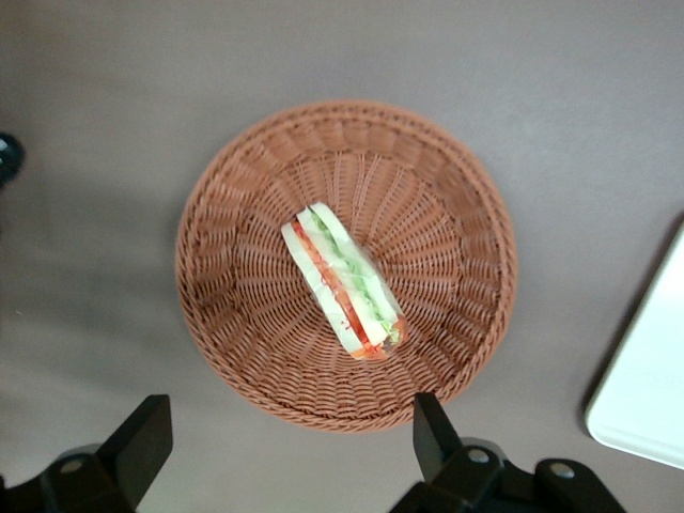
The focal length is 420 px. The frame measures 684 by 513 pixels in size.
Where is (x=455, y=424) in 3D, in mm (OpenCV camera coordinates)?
(119, 175, 444)

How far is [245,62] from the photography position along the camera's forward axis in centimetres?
36.9

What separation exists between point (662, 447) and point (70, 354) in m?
0.640

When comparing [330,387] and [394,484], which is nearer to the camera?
[330,387]

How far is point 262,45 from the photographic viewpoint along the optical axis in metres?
0.365

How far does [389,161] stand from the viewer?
14.69 inches

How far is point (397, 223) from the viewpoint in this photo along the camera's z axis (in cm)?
38.1

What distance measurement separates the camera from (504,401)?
0.436 metres

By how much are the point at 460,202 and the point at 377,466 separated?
30.5 centimetres

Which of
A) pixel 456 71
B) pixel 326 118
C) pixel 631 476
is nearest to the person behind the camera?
pixel 326 118

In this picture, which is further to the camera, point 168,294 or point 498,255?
point 168,294

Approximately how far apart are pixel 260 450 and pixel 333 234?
0.904 feet

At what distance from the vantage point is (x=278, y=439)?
45.8cm

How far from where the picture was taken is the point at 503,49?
35.7cm

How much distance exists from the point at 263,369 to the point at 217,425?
4.47 inches

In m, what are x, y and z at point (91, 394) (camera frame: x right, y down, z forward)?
(-0.280, 0.147, 0.455)

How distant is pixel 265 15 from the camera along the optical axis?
359 millimetres

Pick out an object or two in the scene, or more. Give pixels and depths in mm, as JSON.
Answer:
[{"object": "basket", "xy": [220, 208], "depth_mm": 363}, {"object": "tray", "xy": [641, 397], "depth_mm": 423}, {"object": "sandwich", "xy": [342, 284], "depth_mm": 312}]
